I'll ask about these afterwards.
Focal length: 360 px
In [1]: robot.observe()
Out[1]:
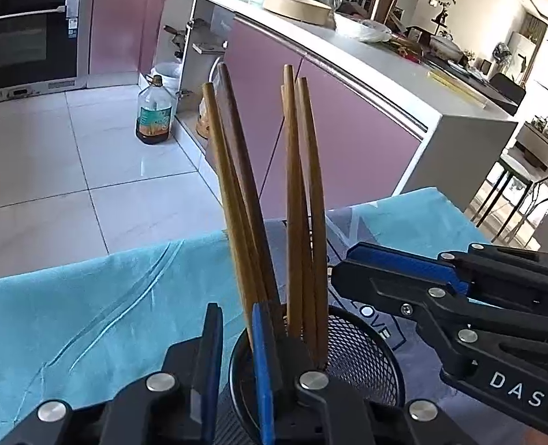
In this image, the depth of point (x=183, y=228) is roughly 52.8 in.
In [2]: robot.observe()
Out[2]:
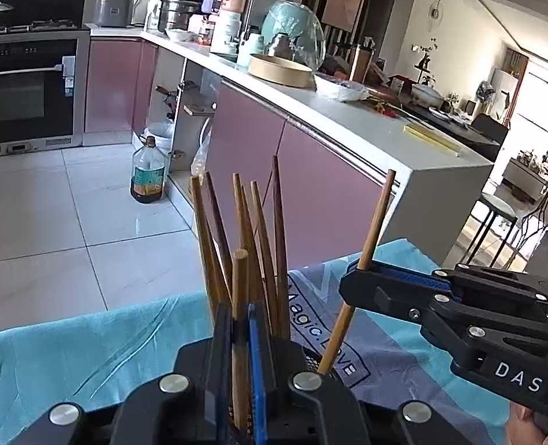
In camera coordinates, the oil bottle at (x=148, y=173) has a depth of 68.0 in.
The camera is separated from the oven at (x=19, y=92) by 64.3 in.
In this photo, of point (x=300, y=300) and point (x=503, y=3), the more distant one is point (x=503, y=3).
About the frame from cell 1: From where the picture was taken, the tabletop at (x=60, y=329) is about 8.4 in away.
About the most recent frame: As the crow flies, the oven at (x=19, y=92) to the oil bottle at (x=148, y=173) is 40.9 in.
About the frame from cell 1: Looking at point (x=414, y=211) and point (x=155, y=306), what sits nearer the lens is point (x=155, y=306).
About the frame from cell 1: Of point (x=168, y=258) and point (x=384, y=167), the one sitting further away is point (x=384, y=167).
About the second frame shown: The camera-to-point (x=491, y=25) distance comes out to 180.4 in.
